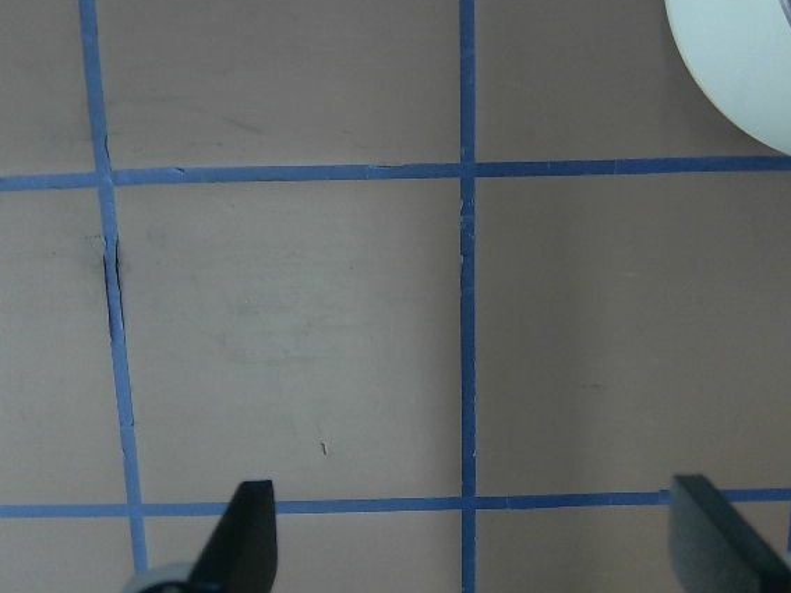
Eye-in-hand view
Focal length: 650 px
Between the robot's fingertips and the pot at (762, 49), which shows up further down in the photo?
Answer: The robot's fingertips
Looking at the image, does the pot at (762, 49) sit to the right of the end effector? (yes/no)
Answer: Yes
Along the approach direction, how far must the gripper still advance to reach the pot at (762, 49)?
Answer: 0.162 m
